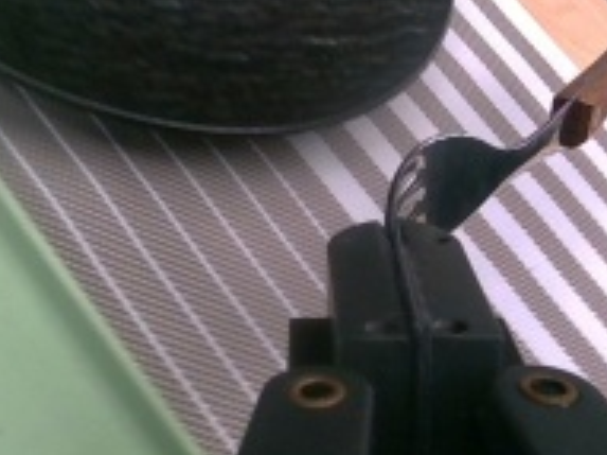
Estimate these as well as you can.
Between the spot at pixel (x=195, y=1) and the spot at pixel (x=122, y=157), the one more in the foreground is the spot at pixel (x=122, y=157).
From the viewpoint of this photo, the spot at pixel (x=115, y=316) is 7.1in away.
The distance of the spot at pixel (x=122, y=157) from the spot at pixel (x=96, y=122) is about 0.5in.
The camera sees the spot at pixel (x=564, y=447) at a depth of 2.5in.
